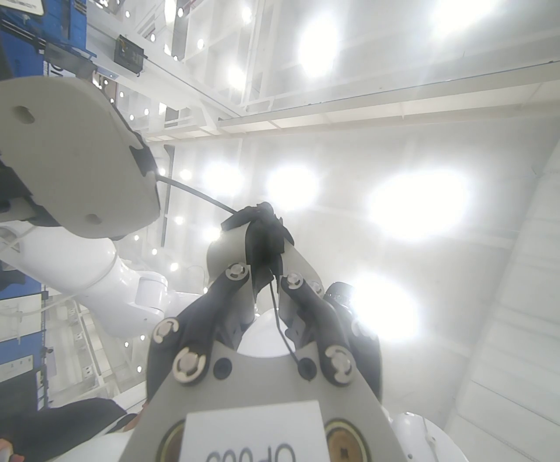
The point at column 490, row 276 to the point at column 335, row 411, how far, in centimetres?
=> 632.1 cm
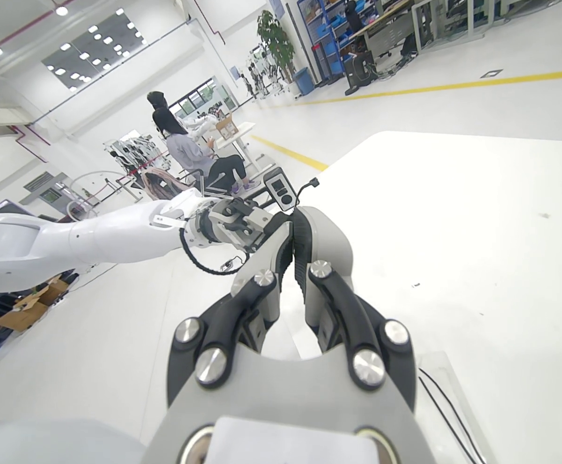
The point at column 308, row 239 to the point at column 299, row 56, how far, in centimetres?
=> 549.5 cm
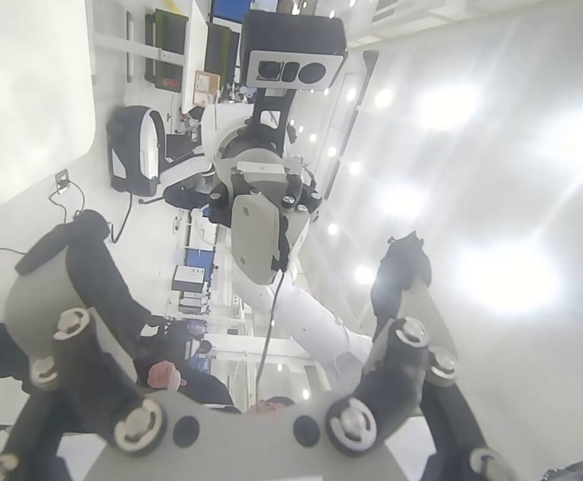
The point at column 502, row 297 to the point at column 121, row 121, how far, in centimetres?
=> 491.1 cm
